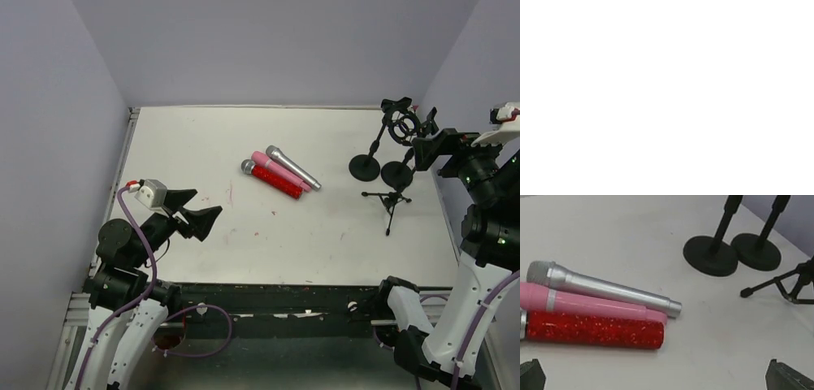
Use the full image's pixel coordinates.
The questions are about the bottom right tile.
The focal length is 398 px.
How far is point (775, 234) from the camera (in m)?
0.92
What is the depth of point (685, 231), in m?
0.82
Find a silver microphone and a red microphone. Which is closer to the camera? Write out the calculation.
Silver microphone: pixel (607, 287), depth ≈ 59.4 cm
Red microphone: pixel (592, 329), depth ≈ 53.1 cm
Depths: 53.1 < 59.4
Answer: red microphone
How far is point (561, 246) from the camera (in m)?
0.68
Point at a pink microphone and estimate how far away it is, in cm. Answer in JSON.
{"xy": [572, 298], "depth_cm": 55.8}
